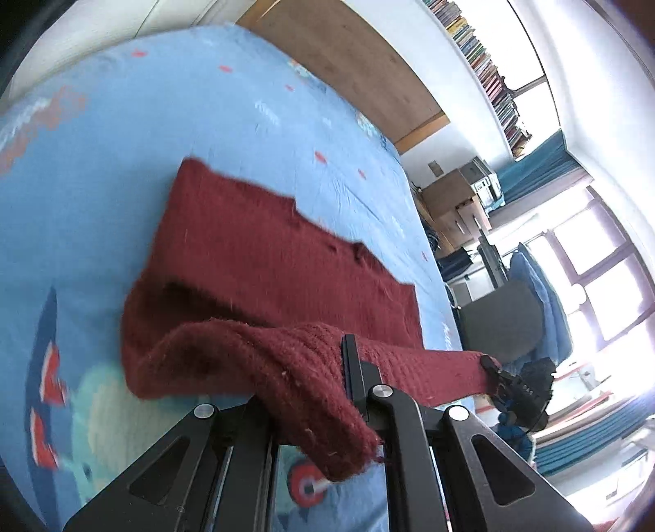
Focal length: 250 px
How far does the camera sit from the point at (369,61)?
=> approx. 117.3 cm
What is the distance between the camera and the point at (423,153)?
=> approx. 179.0 cm
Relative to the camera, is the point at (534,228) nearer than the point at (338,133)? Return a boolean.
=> false
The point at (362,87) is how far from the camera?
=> approx. 133.1 cm
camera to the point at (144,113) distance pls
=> approx. 29.0 cm
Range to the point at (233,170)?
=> approx. 40.3 cm
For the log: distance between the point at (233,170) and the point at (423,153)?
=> approx. 186.1 cm
